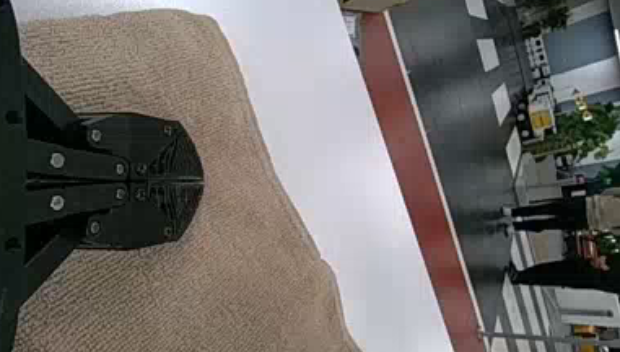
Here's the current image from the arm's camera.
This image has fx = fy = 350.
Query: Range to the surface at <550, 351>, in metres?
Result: 5.502 metres
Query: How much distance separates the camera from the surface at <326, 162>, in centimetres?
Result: 32.9 centimetres
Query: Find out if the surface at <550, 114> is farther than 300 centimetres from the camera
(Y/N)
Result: Y
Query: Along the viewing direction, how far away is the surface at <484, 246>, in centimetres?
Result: 371.1 centimetres
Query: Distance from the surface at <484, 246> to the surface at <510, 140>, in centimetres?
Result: 356.3 centimetres
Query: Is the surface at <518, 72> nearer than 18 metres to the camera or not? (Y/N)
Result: Y
